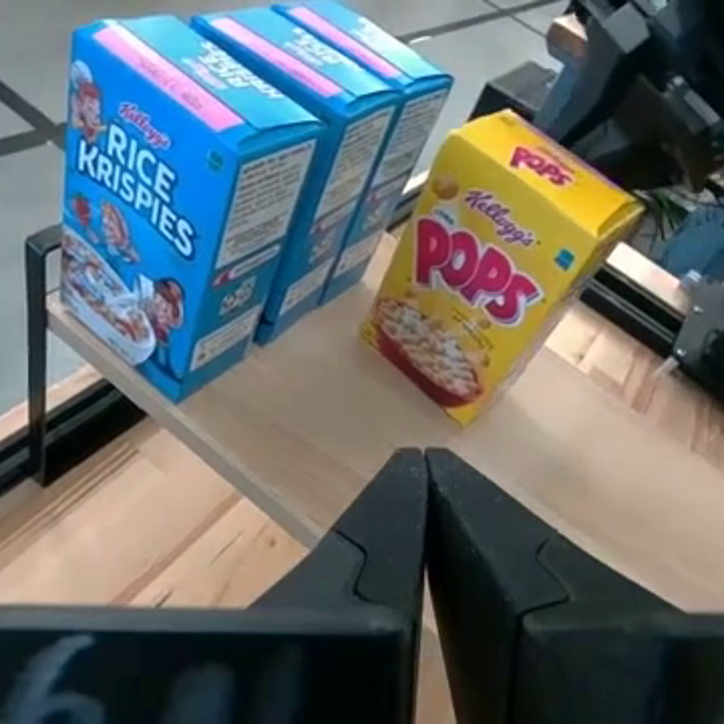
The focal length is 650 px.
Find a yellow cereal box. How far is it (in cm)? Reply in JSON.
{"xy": [519, 222], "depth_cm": 25.1}
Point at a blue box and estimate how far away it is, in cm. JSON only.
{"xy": [358, 39], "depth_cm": 26.9}
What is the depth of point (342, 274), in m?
0.332
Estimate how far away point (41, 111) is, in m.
2.038
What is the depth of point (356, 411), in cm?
29.9
